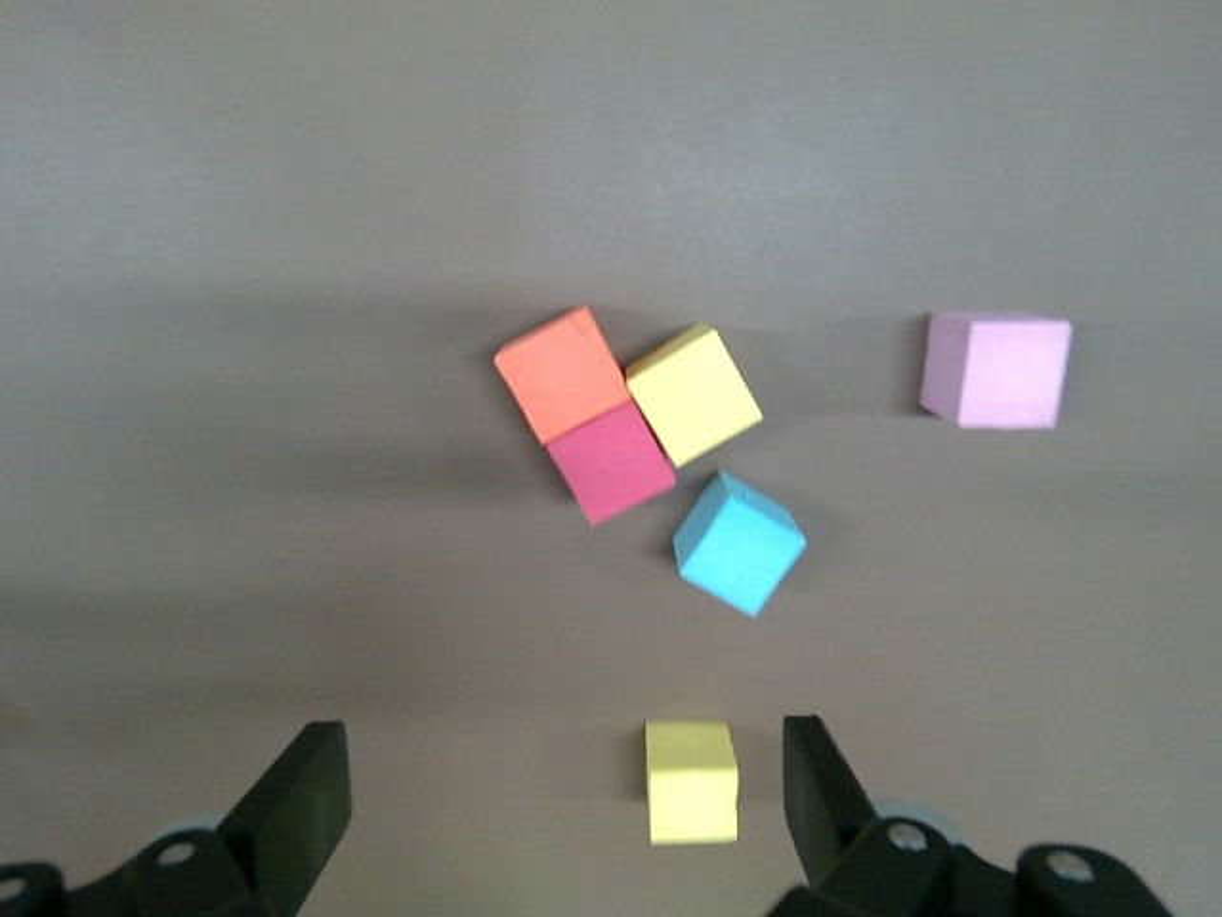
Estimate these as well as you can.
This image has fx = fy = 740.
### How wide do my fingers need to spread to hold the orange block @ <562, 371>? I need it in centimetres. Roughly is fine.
6 cm

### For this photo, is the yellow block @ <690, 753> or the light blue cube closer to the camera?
the light blue cube

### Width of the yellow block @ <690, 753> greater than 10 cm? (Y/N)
N

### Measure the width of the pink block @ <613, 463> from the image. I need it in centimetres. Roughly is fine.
6 cm

